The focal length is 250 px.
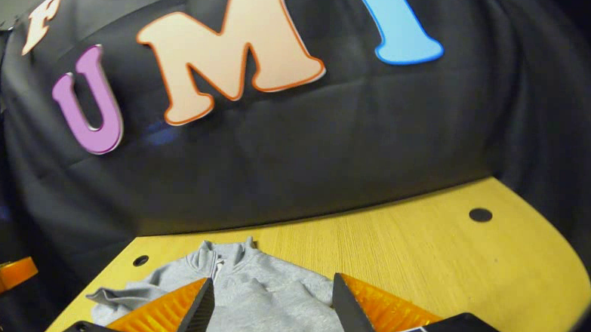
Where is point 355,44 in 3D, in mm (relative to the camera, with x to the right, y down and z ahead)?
(136, -302, 460)

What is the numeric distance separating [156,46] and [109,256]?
0.815 m

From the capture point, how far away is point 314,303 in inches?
11.48

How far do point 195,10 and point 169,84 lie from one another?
8.81 inches

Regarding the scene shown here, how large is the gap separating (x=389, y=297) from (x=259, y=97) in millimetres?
487

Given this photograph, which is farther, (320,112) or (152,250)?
(152,250)

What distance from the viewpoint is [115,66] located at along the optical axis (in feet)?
1.488

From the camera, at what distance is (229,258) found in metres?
0.473

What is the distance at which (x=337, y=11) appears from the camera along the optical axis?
1.461 feet

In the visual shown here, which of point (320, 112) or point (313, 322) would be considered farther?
point (320, 112)

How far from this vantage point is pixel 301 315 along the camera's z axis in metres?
0.274

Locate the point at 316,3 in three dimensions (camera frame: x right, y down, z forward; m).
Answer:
(0.061, -0.427, 0.442)

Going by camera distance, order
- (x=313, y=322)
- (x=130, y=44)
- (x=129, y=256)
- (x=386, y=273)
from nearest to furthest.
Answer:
(x=313, y=322) → (x=386, y=273) → (x=130, y=44) → (x=129, y=256)

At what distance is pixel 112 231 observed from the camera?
2.067ft

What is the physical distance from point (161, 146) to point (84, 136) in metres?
0.276

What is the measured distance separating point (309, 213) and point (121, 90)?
60.7 cm

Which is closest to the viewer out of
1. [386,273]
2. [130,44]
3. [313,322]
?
[313,322]

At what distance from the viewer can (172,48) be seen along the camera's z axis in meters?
0.461

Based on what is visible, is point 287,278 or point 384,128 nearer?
point 287,278

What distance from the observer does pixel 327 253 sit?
43.7 cm

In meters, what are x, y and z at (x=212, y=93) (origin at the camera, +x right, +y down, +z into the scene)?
(-0.182, -0.187, 0.502)

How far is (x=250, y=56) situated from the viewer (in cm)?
47.7

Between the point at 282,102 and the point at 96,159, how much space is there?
56.9 centimetres
